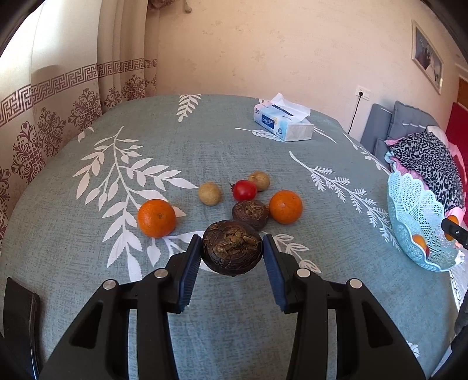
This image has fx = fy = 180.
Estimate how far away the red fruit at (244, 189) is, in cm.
20.9
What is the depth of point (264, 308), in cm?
12.9
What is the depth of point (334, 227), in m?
0.204
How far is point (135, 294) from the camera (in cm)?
6.2
